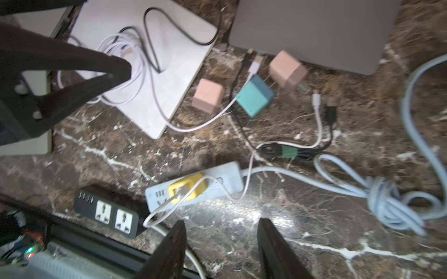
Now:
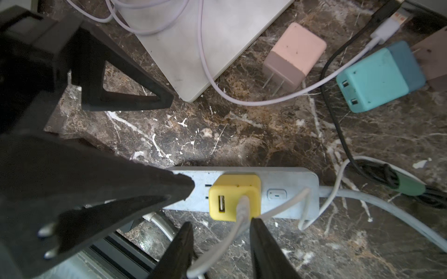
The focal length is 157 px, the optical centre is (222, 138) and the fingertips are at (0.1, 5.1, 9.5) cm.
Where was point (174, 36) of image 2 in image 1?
[140, 100]
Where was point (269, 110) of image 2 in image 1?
[207, 129]
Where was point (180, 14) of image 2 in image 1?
[140, 88]
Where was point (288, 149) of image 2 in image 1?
[224, 150]
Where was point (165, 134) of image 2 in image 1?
[148, 164]
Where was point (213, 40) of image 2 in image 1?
[162, 98]
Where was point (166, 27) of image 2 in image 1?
[133, 97]
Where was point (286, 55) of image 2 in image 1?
[201, 97]
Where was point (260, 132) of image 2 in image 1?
[205, 144]
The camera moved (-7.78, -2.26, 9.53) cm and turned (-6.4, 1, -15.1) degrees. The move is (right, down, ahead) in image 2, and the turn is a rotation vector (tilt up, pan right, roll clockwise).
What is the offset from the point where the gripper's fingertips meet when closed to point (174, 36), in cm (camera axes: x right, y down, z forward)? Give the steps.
Match in image 1: (140, 100)
Lens distortion: small, but non-square pixels can throw off triangulation
Depth ≈ 18.8 cm
Right of the camera ≈ -5.8 cm
Down from the camera ≈ -11.4 cm
From the fingertips = (right, down, depth) − fingertips = (-5.8, -11.4, 18.8) − (0.1, 5.1, 9.5) = (-5.9, -16.5, 9.3) cm
Between the fingers? no
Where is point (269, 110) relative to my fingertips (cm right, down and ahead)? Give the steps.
Match in image 1: (207, 129)
Lens distortion: small
With the camera's turn undone = (207, 129) rotated by (6.4, -1, 15.1) degrees = (209, 107)
Parallax in x = 209 − 269 = -60 px
Pixels from centre = 209 − 222 = -13 px
Depth = (focal length × move right − pixels from centre × move ahead) / parallax = (157 × (-7.78) − (-13) × 9.53) / (-60) = (-1221.46 − (-123.89)) / (-60) = -1097.57 / (-60) = 18.3 cm
Right of the camera ≈ 5.5 cm
Down from the camera ≈ -3.1 cm
From the fingertips = (right, down, depth) − fingertips = (5.5, -3.1, 18.3) − (0.1, 5.1, 9.5) = (5.4, -8.2, 8.8) cm
Between the fingers? no
